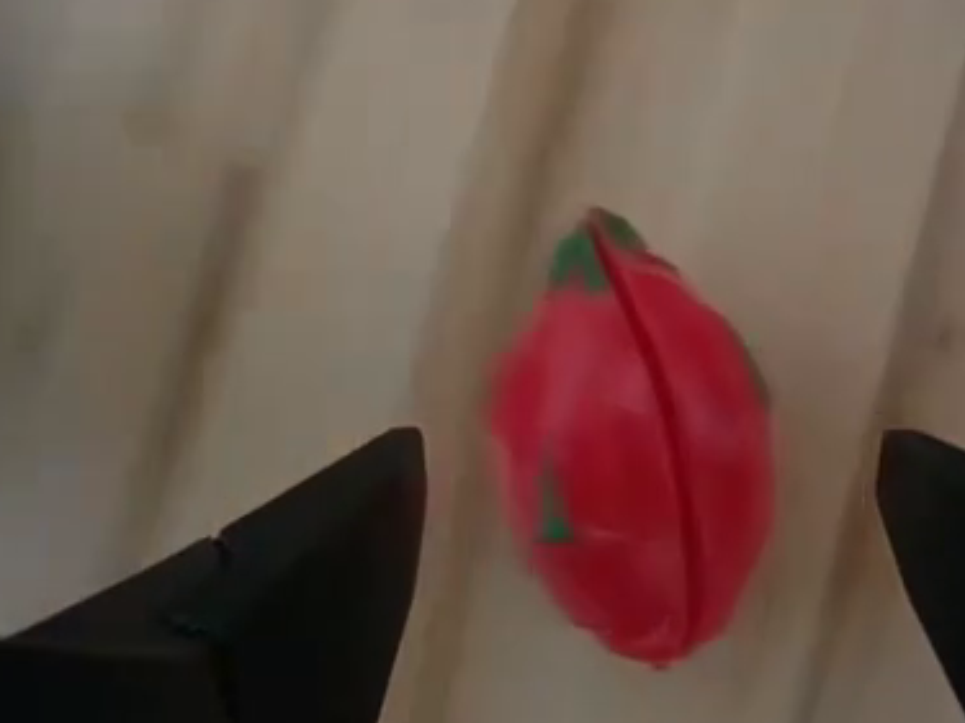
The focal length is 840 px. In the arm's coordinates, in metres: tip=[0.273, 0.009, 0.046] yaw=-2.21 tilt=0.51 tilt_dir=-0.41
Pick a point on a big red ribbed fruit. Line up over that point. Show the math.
Big red ribbed fruit: pixel (634, 474)
Going straight down, the gripper lands at: (661, 471)
Error right in the image ≈ -0.004 m
Error up in the image ≈ -0.001 m
Image right, in the arm's axes = (cos(yaw), sin(yaw)) = (cos(-2.21), sin(-2.21)) = (-0.597, -0.803)
Image up, in the arm's axes = (-sin(yaw), cos(yaw)) = (0.803, -0.597)
Move = error right × image right + error up × image up = -0.004 × (-0.597, -0.803) + (-0.001) × (0.803, -0.597) = (0.002, 0.004) m
New position = tip + move = (0.273, 0.009) + (0.002, 0.004) = (0.275, 0.013) m
Distance to move = √(0.002² + 0.004²) = 0.004 m
Lined up already (within 0.02 m)? 0.004 < 0.02, so yes
